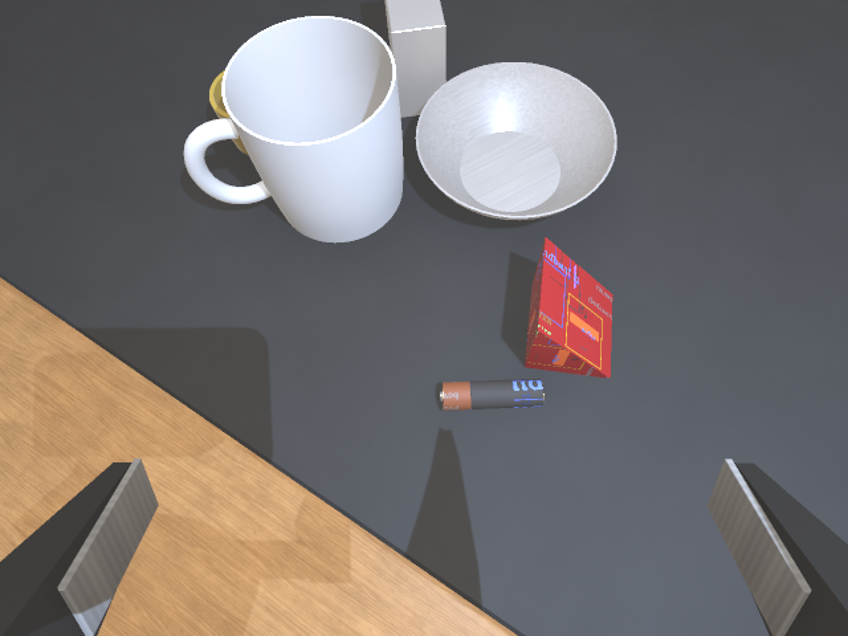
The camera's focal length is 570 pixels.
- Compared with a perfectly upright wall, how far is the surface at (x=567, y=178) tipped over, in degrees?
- 44 deg
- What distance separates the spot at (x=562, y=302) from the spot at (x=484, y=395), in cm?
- 6 centimetres
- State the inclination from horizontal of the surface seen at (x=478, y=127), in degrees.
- 46 deg
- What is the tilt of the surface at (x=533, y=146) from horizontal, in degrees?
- 0 deg
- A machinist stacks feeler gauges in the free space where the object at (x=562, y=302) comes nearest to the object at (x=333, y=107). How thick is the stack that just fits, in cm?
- 9 centimetres
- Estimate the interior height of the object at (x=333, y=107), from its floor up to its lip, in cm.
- 9 centimetres
